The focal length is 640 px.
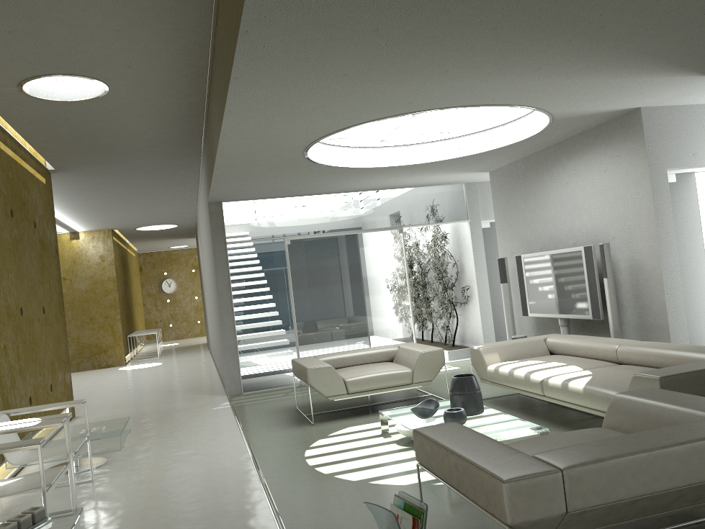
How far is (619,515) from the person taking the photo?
2591 mm

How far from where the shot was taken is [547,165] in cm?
764

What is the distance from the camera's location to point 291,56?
12.1 ft

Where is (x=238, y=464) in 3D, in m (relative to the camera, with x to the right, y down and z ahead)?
(-0.93, 1.63, 5.19)

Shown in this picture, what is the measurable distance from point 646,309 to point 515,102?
252cm

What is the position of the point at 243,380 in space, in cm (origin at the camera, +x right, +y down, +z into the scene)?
(-152, 162, 889)

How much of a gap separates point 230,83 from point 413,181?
5.40 m

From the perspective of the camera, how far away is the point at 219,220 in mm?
8929

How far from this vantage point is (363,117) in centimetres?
524

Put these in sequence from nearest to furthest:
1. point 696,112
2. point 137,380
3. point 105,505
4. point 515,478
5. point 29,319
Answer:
point 515,478
point 105,505
point 696,112
point 29,319
point 137,380

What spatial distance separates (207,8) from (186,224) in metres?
12.4

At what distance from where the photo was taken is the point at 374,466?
15.4ft

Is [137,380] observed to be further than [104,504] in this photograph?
Yes

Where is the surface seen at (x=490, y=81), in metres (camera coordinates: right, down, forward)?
(1.00, -1.33, 4.64)

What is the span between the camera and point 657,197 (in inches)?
237

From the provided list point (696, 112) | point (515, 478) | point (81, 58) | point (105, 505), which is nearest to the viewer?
point (515, 478)

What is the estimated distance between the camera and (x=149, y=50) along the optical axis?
485cm

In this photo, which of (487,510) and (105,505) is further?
(105,505)

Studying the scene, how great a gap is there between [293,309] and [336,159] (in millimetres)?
2669

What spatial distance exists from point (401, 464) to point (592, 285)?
125 inches

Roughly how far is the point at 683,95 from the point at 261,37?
4.23m

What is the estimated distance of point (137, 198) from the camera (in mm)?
11420

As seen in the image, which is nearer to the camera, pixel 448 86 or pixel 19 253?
pixel 448 86
